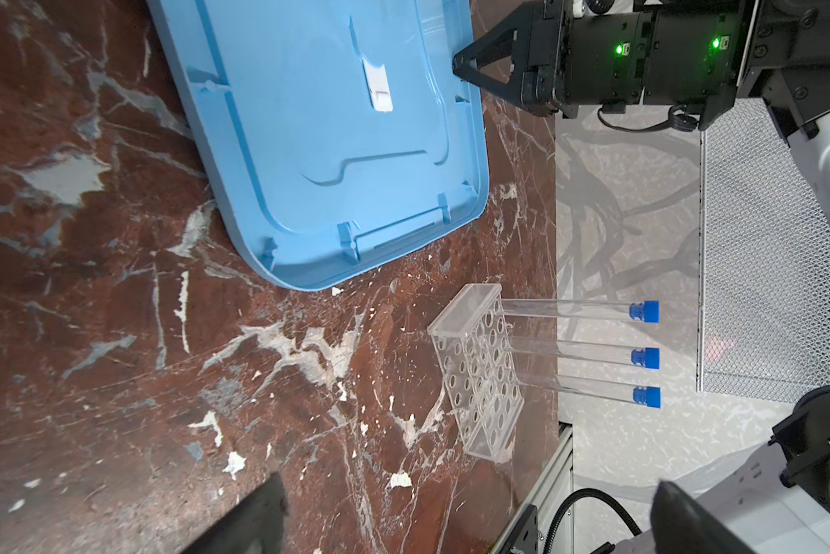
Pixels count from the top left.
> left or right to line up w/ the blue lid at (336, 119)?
left
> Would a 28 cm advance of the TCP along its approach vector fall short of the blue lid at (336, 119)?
no
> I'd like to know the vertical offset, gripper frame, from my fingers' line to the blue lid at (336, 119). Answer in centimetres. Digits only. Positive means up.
7.2
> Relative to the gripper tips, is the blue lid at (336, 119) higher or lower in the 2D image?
higher
